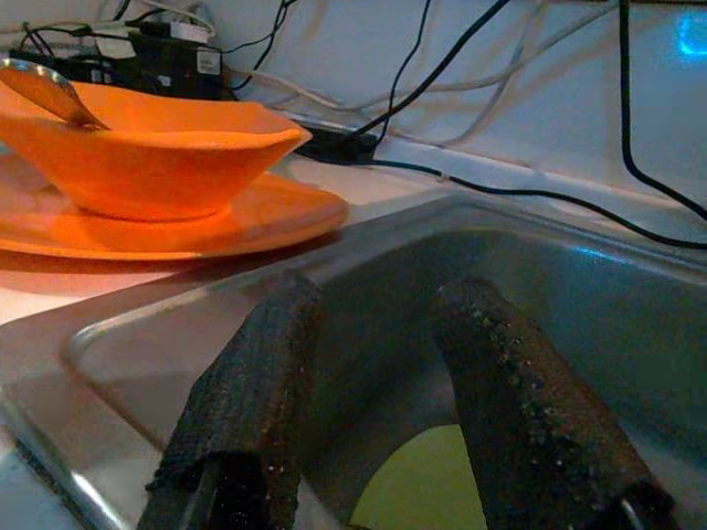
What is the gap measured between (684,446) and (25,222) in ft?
1.659

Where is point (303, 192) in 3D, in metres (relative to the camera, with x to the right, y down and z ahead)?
(-0.039, -0.050, 0.340)

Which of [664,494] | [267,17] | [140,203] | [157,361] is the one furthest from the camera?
[267,17]

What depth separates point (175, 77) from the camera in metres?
0.622

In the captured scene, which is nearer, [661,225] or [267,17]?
[661,225]

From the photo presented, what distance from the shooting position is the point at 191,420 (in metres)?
0.063

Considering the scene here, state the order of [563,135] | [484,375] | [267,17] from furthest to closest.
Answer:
[267,17] > [563,135] > [484,375]

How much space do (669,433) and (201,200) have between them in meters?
0.420

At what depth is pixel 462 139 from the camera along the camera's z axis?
1.677ft

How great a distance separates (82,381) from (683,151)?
476 mm

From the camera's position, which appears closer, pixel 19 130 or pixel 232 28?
pixel 19 130

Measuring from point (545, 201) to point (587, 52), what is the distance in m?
0.145

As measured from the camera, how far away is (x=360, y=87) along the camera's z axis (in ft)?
1.822

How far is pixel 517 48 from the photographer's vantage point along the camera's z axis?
0.437 metres

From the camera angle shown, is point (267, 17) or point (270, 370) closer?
point (270, 370)

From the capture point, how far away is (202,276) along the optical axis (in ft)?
0.677

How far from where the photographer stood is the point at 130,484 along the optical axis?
10.5cm

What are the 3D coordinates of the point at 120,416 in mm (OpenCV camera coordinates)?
(-63, 43, 118)

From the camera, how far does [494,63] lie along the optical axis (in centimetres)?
45.4

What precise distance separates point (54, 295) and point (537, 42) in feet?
1.479

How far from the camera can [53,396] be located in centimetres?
12.6

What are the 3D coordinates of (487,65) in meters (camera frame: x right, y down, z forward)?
(0.141, -0.202, 0.459)

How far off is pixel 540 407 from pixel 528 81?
459 millimetres
